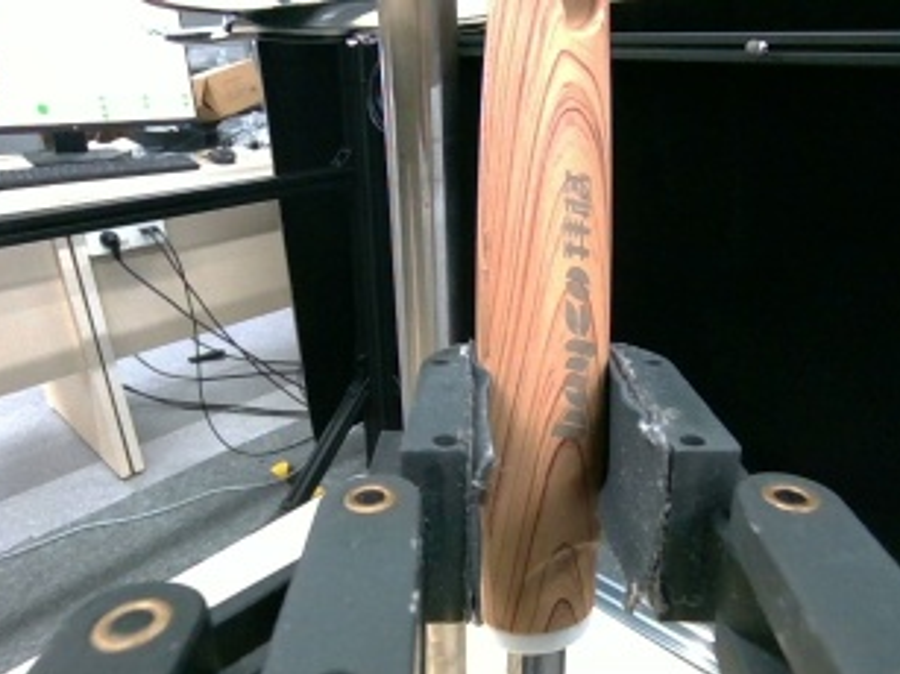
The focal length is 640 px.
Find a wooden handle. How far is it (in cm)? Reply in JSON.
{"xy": [543, 197], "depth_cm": 9.9}
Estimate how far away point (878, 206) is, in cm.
84.0
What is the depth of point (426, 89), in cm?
15.8
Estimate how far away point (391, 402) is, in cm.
146.3
